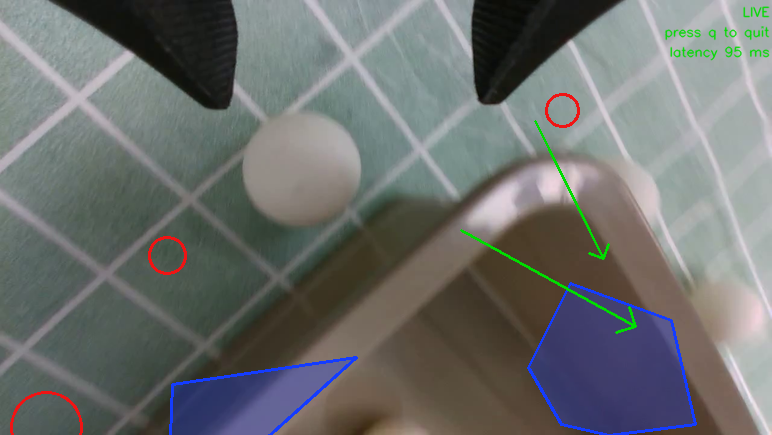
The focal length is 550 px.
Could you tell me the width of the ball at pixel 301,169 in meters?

0.041

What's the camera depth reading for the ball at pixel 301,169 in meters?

0.187

